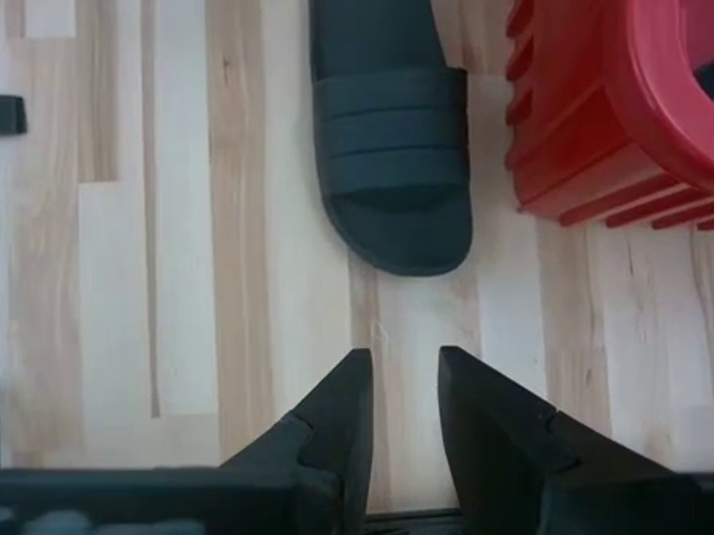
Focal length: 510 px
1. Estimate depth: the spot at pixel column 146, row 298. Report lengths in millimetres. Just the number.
342
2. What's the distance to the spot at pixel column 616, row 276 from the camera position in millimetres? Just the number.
355
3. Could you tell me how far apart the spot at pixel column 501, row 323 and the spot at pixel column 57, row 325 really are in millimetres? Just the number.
296
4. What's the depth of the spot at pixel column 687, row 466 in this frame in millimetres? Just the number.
347
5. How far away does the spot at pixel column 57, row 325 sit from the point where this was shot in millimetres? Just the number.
338
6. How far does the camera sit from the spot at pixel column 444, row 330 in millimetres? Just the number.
348
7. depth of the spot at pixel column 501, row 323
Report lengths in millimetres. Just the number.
350
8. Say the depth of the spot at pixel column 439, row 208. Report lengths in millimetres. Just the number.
314
